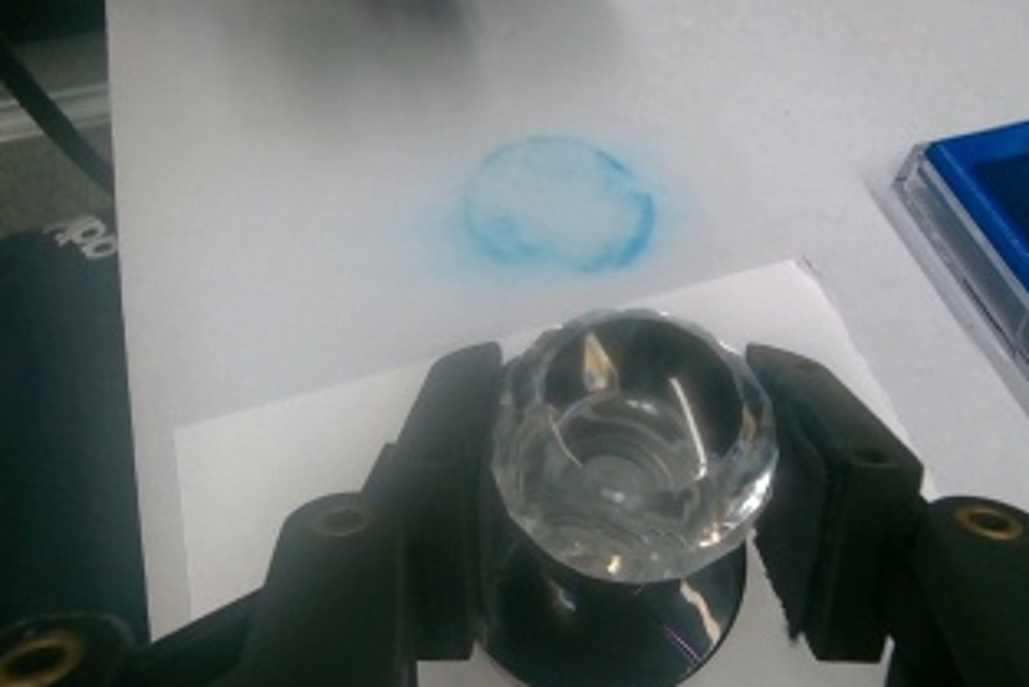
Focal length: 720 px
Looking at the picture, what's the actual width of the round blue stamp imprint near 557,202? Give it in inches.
That'd be about 1.9 in.
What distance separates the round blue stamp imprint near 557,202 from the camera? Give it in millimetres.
Close to 183 mm.
